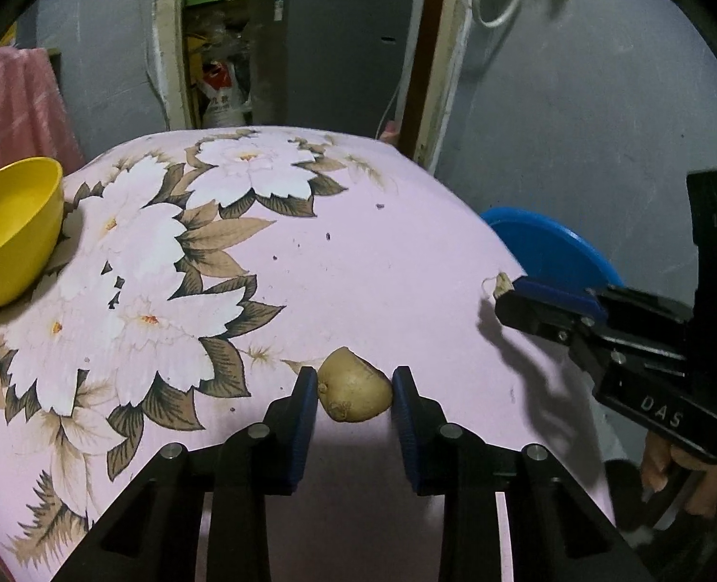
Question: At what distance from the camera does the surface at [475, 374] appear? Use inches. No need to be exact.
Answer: ~5 in

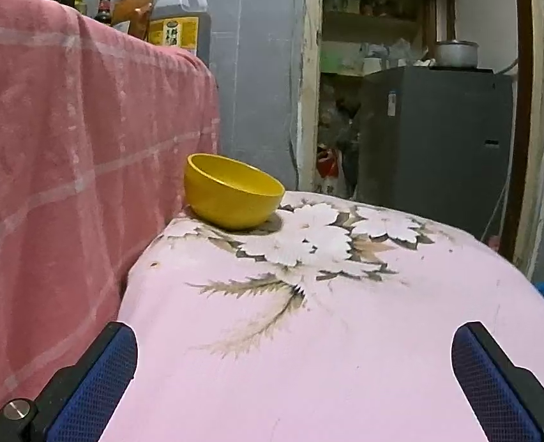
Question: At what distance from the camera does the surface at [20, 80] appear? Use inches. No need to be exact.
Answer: ~7 in

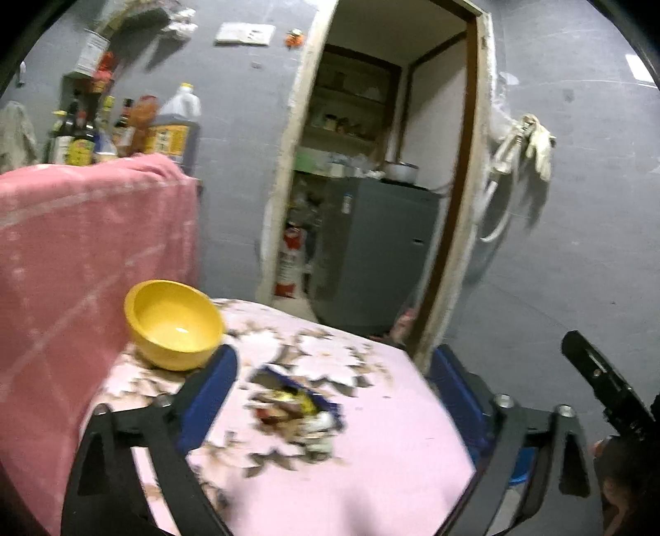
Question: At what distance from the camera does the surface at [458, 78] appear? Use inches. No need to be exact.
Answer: ~40 in

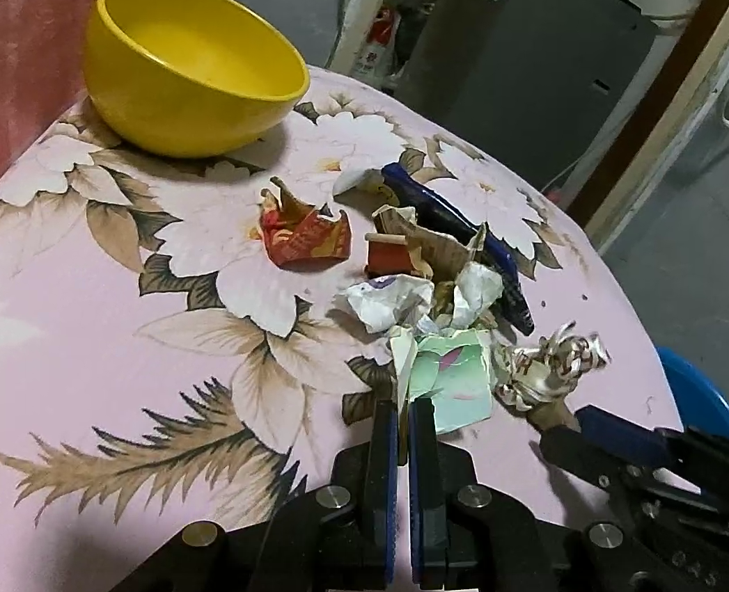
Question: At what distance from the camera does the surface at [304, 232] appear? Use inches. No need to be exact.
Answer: ~7 in

